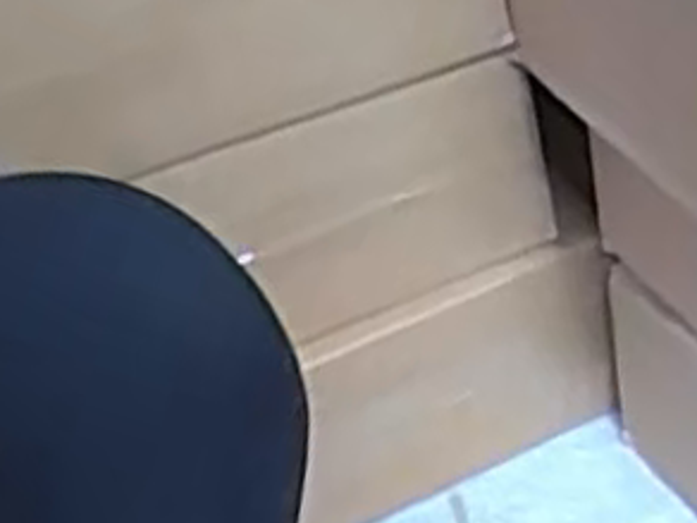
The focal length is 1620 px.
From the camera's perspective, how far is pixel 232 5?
713 mm

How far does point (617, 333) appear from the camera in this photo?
0.865 metres

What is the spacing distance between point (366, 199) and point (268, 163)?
0.056 metres

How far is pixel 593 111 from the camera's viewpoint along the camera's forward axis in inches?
27.77

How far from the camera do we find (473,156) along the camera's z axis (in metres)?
0.803

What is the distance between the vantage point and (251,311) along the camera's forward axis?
435mm

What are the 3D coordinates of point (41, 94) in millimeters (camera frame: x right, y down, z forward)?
(-133, -74, 731)

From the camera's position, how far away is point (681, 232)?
0.688m

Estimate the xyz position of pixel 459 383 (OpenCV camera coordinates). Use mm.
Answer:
(59, 64, 855)

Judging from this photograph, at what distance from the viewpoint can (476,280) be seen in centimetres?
83.5

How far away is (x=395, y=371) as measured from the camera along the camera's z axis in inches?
33.20

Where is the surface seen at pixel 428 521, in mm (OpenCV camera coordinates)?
(45, 143, 896)

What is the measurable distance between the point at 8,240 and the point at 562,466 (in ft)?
1.771

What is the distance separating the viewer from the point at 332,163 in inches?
30.77
